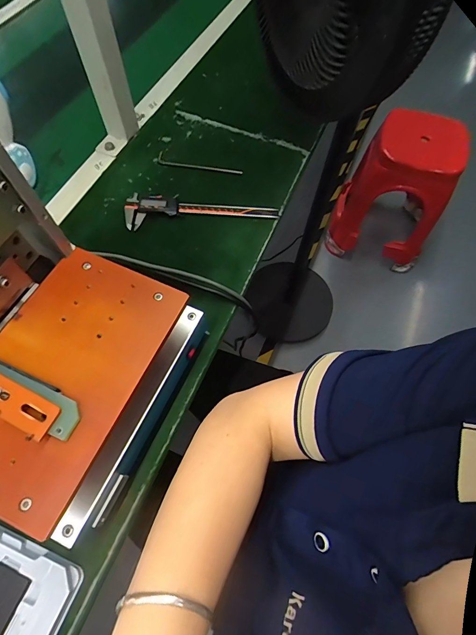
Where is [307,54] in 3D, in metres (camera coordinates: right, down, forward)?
(0.101, -0.378, 0.488)

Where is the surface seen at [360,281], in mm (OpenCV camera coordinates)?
(495, -147, 1362)

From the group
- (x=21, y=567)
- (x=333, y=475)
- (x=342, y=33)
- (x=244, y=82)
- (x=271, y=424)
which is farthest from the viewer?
(x=244, y=82)

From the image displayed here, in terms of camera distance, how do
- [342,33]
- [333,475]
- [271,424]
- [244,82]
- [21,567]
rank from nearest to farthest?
[333,475] → [271,424] → [21,567] → [342,33] → [244,82]

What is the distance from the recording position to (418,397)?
22.1cm

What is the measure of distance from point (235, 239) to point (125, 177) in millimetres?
217

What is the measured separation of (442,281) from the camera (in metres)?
1.42

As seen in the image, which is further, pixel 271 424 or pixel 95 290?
pixel 95 290

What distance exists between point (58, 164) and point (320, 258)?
1.00m

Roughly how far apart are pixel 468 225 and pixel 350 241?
16.08 inches

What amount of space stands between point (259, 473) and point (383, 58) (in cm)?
50.0

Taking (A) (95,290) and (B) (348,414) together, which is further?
(A) (95,290)

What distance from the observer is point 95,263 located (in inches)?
13.87

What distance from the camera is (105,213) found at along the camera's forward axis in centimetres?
52.3

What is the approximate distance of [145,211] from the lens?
1.670 ft

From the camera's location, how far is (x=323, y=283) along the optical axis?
1371 mm

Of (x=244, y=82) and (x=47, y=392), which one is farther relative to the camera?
(x=244, y=82)

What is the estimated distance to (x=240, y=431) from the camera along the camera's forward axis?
275 mm

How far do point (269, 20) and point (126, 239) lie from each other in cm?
40.3

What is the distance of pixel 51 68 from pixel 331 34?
60.7 cm

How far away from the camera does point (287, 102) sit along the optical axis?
1.963 ft

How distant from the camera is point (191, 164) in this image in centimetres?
56.7

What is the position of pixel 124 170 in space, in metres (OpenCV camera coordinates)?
(-0.188, -0.243, 0.562)
